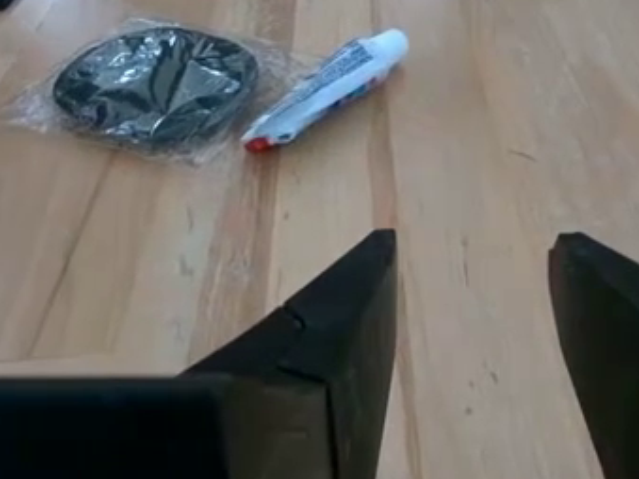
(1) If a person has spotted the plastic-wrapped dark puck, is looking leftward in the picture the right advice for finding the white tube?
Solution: No
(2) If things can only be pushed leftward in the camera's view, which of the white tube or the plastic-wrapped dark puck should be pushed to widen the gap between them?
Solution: The plastic-wrapped dark puck
